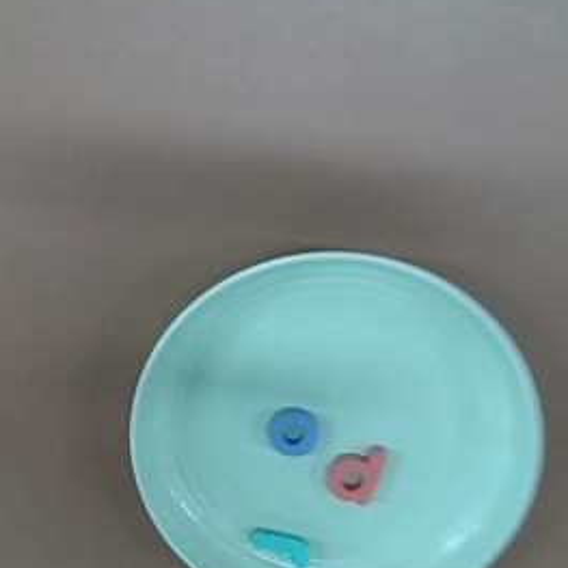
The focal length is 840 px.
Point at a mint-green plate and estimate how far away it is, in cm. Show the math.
Position in the image: (366, 340)
Edge pixels: (130, 438), (543, 438)
Span in the image = 543 − 130 = 413 px
Real span ≈ 19.9 cm
Depth = focal length × real span ÷ span in the image = 840 × 19.9 ÷ 413 = 40.5 cm
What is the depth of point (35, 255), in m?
0.419
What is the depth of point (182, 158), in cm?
39.7
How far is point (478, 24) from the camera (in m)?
0.365
